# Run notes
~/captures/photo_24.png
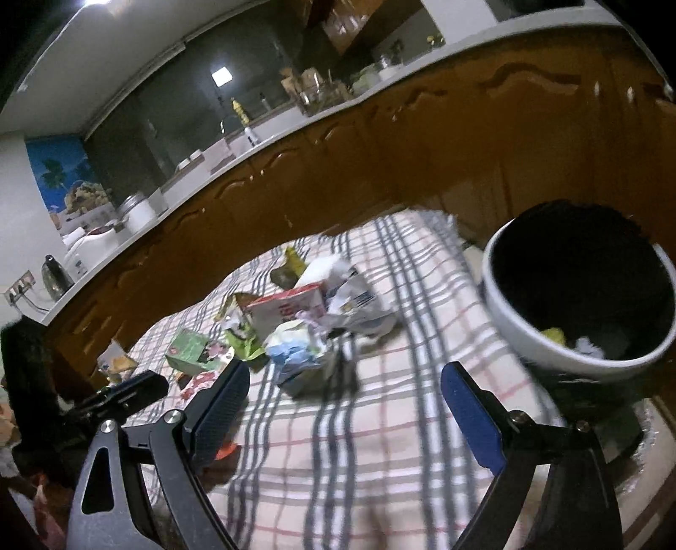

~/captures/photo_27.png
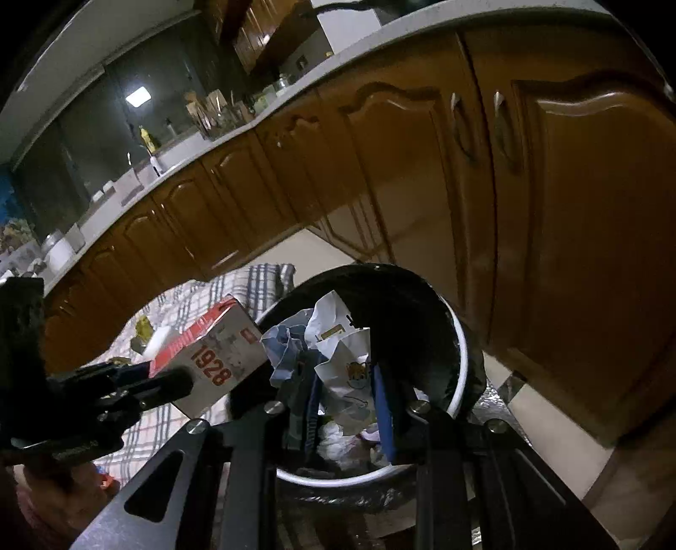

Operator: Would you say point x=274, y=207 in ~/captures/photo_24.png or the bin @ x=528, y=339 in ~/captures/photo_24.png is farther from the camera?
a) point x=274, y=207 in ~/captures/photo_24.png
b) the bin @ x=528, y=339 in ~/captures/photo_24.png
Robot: a
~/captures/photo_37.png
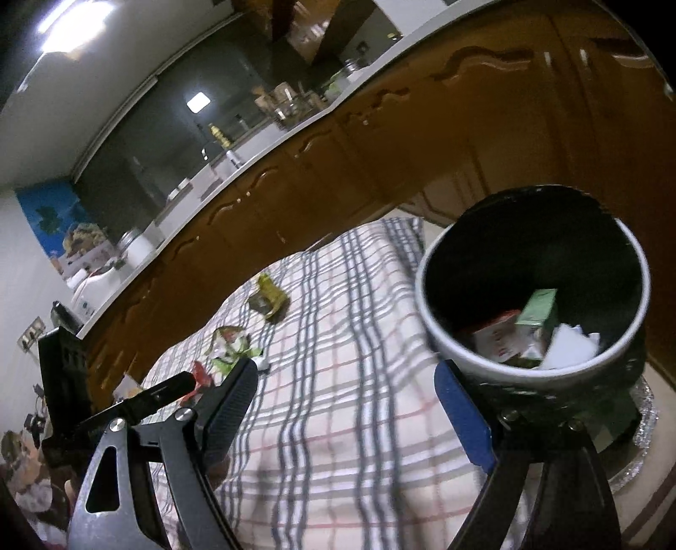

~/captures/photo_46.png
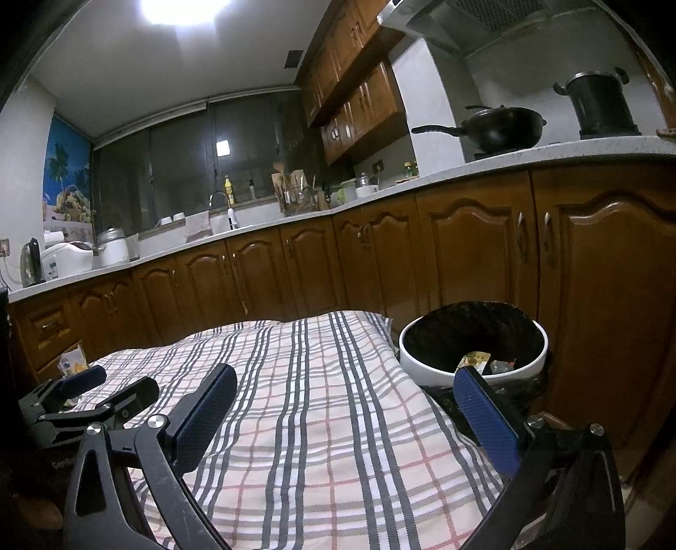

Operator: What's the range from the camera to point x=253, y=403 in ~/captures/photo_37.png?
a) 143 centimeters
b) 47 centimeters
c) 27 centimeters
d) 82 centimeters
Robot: c
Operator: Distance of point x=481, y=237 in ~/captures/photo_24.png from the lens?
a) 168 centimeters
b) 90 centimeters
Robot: b
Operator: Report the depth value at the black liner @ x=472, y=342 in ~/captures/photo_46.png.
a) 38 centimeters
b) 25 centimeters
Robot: a
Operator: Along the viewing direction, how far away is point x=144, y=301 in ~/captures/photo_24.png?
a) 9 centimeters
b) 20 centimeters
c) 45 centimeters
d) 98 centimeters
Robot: d
